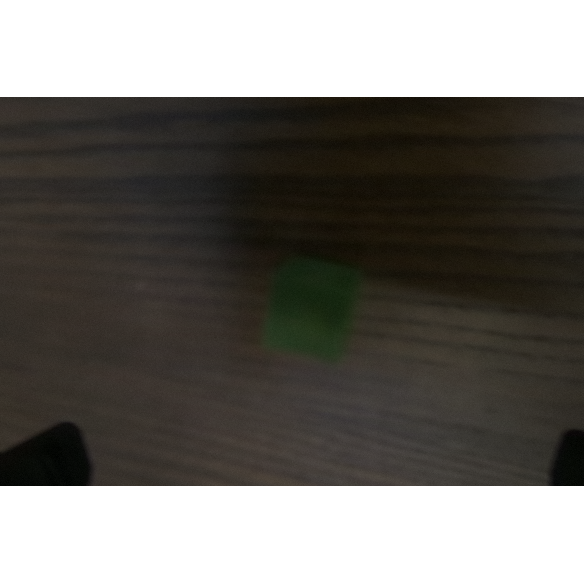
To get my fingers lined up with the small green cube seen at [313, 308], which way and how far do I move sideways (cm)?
0.3 left

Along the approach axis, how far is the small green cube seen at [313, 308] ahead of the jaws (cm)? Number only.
5.8

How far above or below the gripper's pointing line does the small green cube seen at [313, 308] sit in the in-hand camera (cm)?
0.2 up

